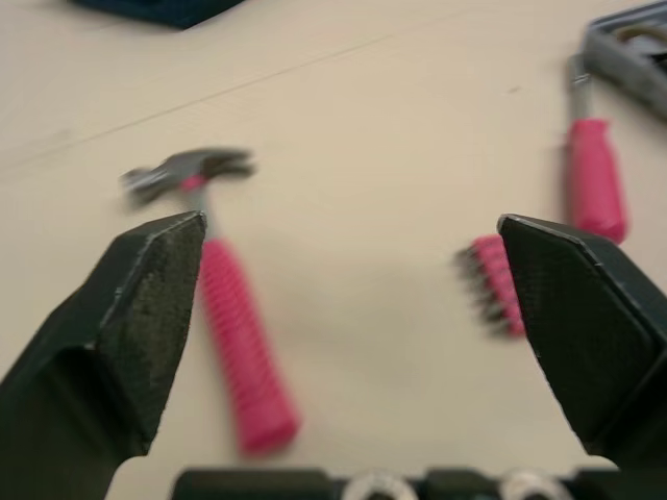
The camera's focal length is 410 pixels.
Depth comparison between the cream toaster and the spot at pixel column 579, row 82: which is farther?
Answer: I don't see the cream toaster anywhere in the frame.
Work out how far the hammer is from the camera's viewpoint.
Answer: ~16.9 centimetres.
